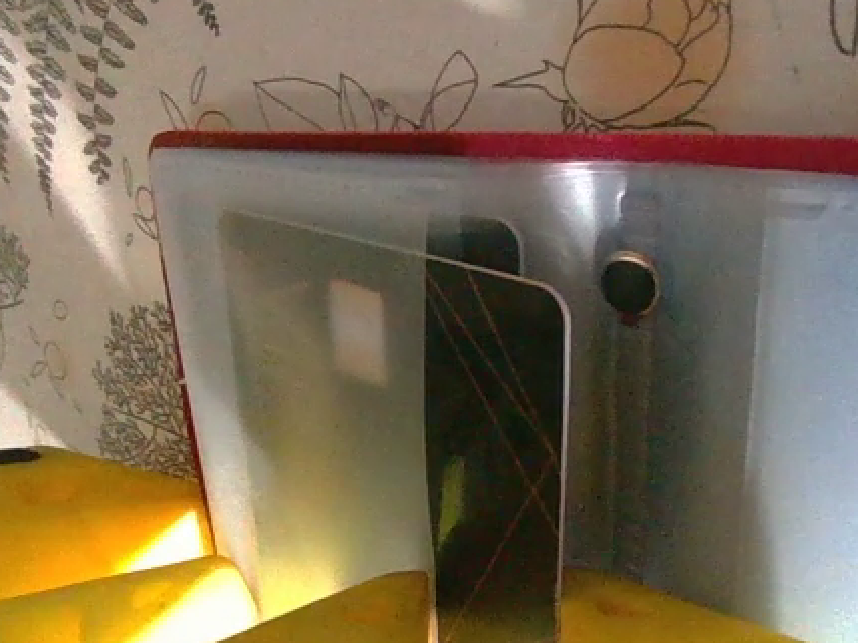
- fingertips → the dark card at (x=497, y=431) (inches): 1
